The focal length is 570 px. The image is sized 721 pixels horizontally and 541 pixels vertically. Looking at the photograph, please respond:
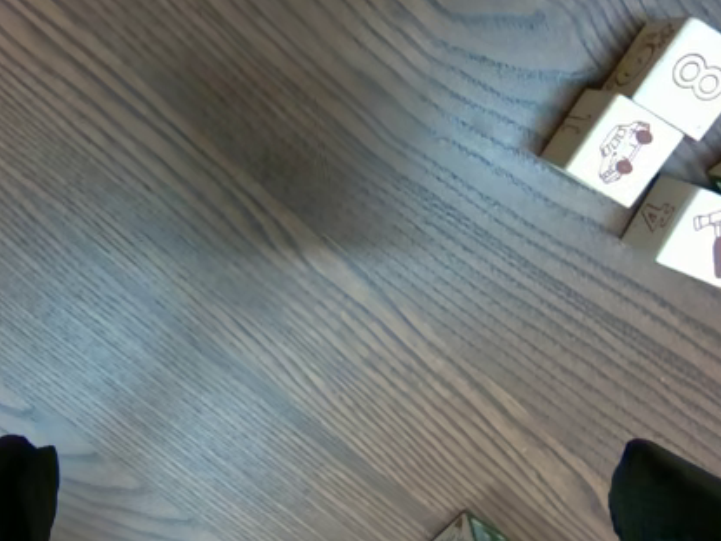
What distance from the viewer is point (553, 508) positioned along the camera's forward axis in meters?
0.298

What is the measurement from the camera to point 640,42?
215 mm

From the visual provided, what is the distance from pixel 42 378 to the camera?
0.855 ft

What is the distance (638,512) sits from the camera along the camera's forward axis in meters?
0.091

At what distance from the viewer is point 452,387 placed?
0.271 meters

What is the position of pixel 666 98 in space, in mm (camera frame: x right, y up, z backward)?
(104, 59, -200)

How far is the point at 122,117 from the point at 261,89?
58mm

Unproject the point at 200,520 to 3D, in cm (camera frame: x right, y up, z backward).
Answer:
(-8.5, -13.3, -29.3)

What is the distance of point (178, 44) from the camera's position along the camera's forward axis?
8.45 inches

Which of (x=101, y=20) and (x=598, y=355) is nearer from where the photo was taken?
(x=101, y=20)

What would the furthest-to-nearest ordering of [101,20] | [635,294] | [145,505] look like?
[145,505]
[635,294]
[101,20]

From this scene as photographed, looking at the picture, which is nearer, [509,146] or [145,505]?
[509,146]

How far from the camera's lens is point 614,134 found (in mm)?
204

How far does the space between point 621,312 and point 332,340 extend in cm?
13.0

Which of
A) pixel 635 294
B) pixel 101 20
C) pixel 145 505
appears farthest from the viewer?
pixel 145 505

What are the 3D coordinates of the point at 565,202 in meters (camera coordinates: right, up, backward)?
(0.085, 0.028, -0.243)

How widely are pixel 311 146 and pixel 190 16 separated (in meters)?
0.068

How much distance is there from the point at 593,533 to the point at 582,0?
257 mm

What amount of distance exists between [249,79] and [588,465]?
243 millimetres

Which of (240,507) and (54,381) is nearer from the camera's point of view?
(54,381)

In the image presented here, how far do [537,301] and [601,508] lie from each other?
12.4cm

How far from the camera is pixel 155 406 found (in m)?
0.268

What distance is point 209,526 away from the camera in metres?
0.294
